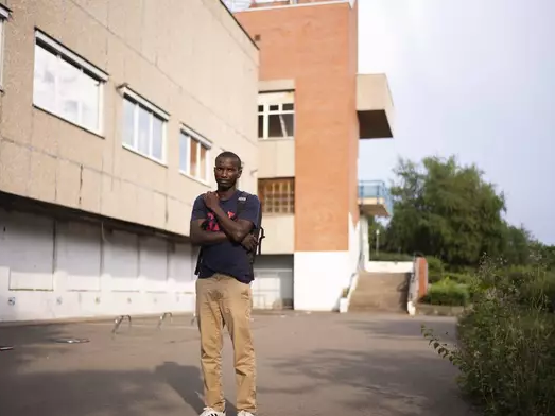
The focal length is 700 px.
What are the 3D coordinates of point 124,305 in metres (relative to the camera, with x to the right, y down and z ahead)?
(-4.73, 3.01, 21.78)

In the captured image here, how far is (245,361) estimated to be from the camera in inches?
194

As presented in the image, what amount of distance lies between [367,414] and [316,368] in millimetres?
2940

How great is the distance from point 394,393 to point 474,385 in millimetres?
878

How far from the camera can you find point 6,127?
13894mm

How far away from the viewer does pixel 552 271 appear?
22.0 feet

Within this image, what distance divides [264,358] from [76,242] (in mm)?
10482

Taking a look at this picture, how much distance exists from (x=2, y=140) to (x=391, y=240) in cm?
4392

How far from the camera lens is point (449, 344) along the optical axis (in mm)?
11830

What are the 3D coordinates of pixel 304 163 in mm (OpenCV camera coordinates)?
(1350, -2240, 35751)

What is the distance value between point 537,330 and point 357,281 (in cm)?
3135

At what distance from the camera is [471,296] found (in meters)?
6.86

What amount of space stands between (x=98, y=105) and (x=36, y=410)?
45.8ft

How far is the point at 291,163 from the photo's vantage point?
36032 millimetres

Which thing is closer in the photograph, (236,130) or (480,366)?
(480,366)

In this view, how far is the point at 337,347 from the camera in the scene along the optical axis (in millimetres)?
11532

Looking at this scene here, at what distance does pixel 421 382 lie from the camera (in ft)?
24.2

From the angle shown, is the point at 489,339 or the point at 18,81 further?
the point at 18,81

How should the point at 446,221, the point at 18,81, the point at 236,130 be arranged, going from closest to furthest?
the point at 18,81
the point at 236,130
the point at 446,221

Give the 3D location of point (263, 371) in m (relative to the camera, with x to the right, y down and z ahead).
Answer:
(-0.16, 1.90, 8.16)

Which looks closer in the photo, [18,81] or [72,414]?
[72,414]

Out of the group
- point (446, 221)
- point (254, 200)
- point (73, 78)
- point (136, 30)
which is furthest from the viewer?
point (446, 221)

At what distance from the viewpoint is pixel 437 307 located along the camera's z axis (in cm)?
2963
